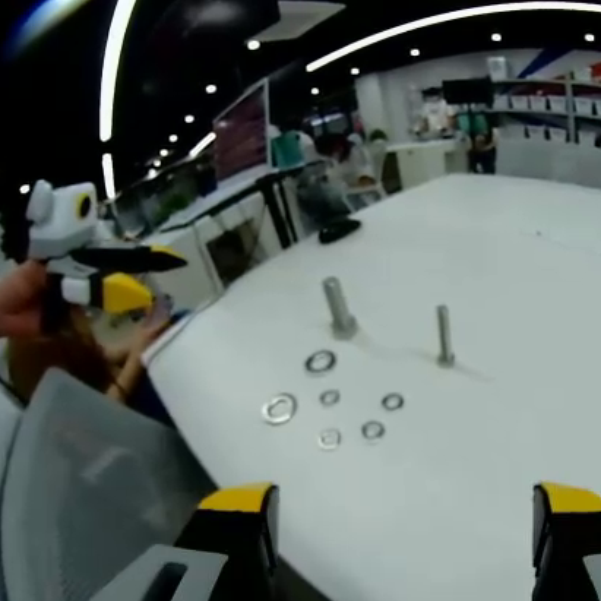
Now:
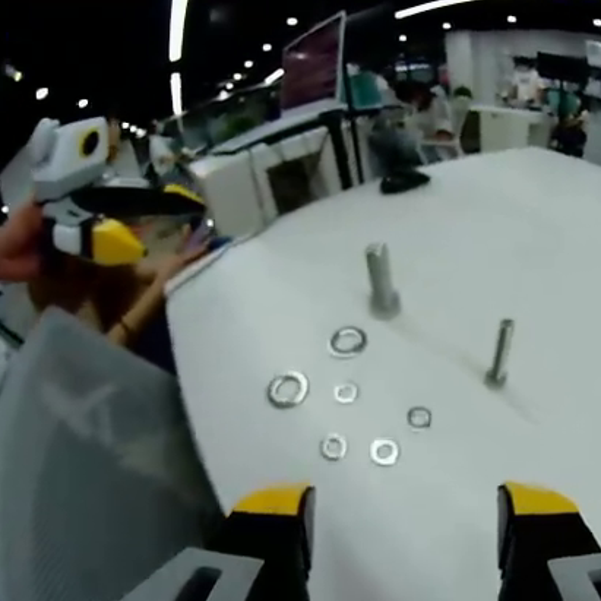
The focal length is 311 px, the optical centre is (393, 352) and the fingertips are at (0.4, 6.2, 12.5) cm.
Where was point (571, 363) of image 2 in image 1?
[507, 335]
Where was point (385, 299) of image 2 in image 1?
[343, 321]
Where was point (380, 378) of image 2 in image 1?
[354, 381]
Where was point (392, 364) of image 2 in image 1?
[361, 370]
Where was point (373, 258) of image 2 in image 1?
[329, 289]
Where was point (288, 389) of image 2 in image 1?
[279, 409]
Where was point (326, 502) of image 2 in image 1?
[325, 488]
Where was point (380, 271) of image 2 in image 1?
[337, 299]
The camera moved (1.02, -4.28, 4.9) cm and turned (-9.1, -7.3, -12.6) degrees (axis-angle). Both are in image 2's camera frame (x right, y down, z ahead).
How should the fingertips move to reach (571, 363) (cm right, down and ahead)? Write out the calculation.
Match in image 1: (507, 335)
Lens distortion: large, but it mostly cancels out here
With the camera's turn undone = (507, 335) rotated by (9.1, 7.3, 12.6) degrees = (563, 315)
Parallax in y = 315 − 363 = -48 px
Pixels from centre = 315 − 352 = -37 px
Depth = (focal length × move down − pixels from centre × move ahead) / parallax = (311 × (-4.28) − (-37) × 4.9) / (-48) = (-1331.08 − (-181.3)) / (-48) = -1149.78 / (-48) = 24.0 cm
Right of the camera ≈ 15.5 cm
Down from the camera ≈ 1.0 cm
Offset = (right, down, depth) − fingertips = (15.5, 1.0, 24.0) − (0.4, 6.2, 12.5) = (15.1, -5.2, 11.5) cm
Between the fingers? no
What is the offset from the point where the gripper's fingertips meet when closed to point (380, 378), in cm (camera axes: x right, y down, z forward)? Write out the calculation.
Match in image 1: (354, 381)
Lens distortion: small
With the camera's turn undone = (354, 381) rotated by (9.1, 7.3, 12.6) degrees = (394, 327)
Parallax in y = 327 − 378 = -51 px
Pixels from centre = 327 − 352 = -25 px
Depth = (focal length × move down − pixels from centre × move ahead) / parallax = (311 × (-4.28) − (-25) × 4.9) / (-51) = (-1331.08 − (-122.5)) / (-51) = -1208.58 / (-51) = 23.7 cm
Right of the camera = (x − centre x) × depth / focal length = (380 − 393) × 23.7 / 311 = -1.0 cm
Down from the camera = (y − centre y) × depth / focal length = (378 − 352) × 23.7 / 311 = 2.0 cm
Offset = (right, down, depth) − fingertips = (-1.0, 2.0, 23.7) − (0.4, 6.2, 12.5) = (-1.4, -4.2, 11.2) cm
Between the fingers? no
